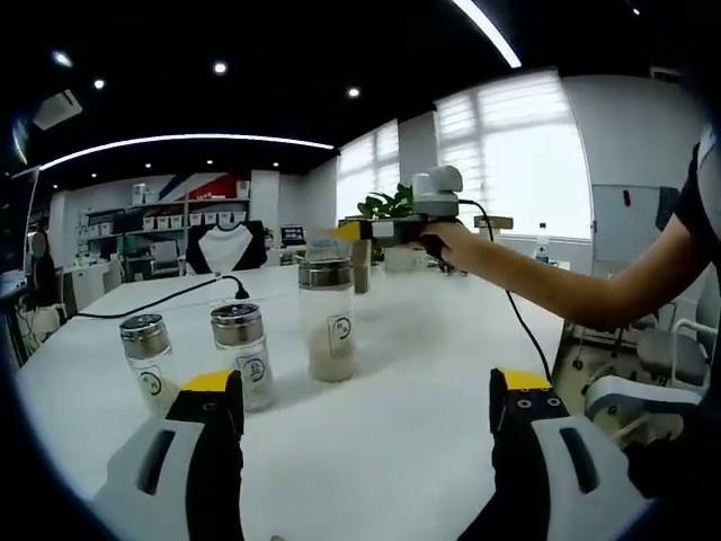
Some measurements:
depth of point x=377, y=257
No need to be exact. About 1.2 meters
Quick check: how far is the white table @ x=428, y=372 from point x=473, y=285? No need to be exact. About 0.5 meters
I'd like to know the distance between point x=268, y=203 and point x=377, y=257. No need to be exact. About 4.6 meters
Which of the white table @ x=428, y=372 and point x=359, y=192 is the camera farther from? Point x=359, y=192
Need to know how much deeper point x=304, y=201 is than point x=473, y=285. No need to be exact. About 4.9 meters
